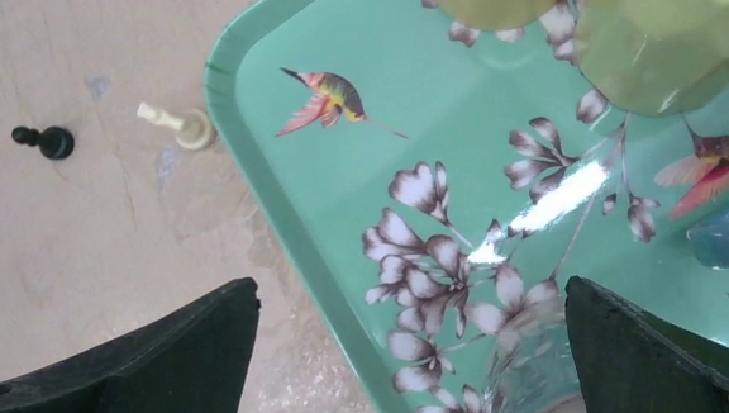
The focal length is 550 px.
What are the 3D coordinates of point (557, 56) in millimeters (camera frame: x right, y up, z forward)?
(102, 79, 283)

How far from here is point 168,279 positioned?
1.108 ft

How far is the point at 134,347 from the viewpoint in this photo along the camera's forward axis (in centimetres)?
9.8

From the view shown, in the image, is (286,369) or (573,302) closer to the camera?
(573,302)

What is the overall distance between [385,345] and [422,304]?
0.099 ft

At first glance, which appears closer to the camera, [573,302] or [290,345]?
[573,302]

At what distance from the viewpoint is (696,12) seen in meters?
0.175

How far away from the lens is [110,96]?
0.358m

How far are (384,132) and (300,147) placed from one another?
0.049 meters

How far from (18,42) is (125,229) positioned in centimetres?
14.8

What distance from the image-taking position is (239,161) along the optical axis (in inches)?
12.21

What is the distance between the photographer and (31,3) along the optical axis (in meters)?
0.379

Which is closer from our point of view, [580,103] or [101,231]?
[580,103]

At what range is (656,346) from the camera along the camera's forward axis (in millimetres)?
91

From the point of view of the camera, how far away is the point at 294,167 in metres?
0.318

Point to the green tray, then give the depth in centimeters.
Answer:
(298, 179), 31.7 centimeters

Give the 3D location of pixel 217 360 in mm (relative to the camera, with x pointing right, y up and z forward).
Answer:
(-32, -33, 121)

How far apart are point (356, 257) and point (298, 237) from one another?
0.111 feet

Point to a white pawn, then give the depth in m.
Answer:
[177,124], 0.305 m
